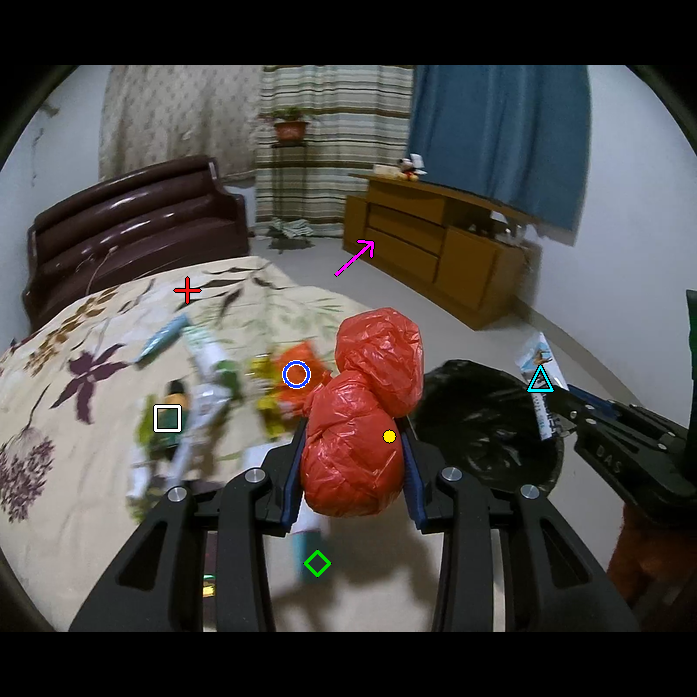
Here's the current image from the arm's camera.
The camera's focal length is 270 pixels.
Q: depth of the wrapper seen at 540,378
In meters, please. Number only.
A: 0.175
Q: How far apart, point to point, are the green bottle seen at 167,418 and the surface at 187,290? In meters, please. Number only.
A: 0.284
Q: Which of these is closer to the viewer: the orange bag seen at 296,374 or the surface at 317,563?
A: surface at 317,563
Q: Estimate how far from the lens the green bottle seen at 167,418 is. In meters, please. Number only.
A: 0.156
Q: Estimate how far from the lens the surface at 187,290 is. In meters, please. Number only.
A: 0.359
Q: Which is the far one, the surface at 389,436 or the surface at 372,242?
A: surface at 372,242
